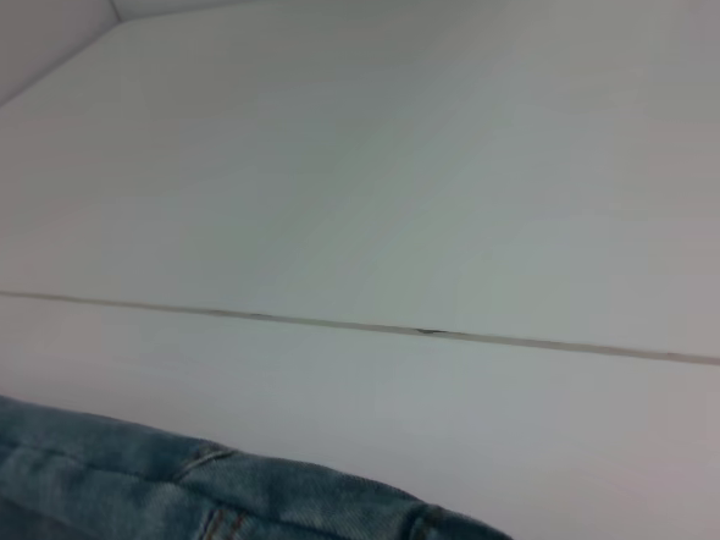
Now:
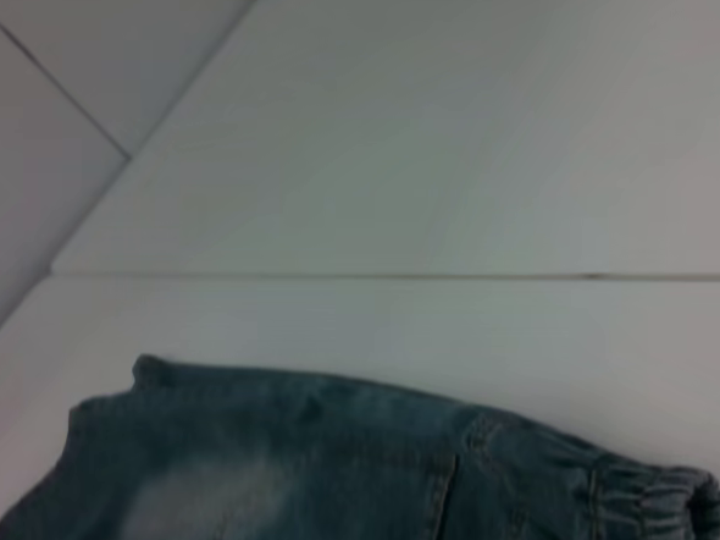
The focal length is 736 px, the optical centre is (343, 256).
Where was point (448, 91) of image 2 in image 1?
[306, 137]
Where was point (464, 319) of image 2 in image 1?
[282, 363]
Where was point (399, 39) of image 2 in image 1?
[264, 87]
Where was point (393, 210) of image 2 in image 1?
[224, 242]
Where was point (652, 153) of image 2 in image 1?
[510, 217]
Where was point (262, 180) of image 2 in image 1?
[80, 197]
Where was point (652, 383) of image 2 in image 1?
[490, 452]
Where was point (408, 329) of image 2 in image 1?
[213, 368]
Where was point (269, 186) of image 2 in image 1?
[85, 204]
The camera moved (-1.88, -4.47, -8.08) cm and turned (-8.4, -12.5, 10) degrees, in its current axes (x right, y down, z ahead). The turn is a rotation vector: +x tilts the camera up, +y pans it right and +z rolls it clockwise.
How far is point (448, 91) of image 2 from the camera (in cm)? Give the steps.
Match in image 1: (306, 137)
Lens distortion: small
Without the rotation = (306, 137) rotated by (8.4, 12.5, -10) degrees = (438, 15)
Disparity in y = 15 - 91 = -76 px
Pixels from centre = 15 - 256 = -241 px
Depth = (focal length × move down - pixels from centre × move ahead) / disparity = (736 × (-4.47) - (-241) × (-8.08)) / (-76) = (-3289.92 - 1947.28) / (-76) = -5237.2 / (-76) = 68.9 cm
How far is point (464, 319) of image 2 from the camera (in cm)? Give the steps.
Match in image 1: (282, 363)
Lens distortion: small
Without the rotation = (282, 363) rotated by (8.4, 12.5, -10) degrees = (453, 250)
Disparity in y = 250 - 319 = -69 px
Pixels from centre = 250 - 256 = -6 px
Depth = (focal length × move down - pixels from centre × move ahead) / disparity = (736 × (-4.47) - (-6) × (-8.08)) / (-69) = (-3289.92 - 48.48) / (-69) = -3338.4 / (-69) = 48.4 cm
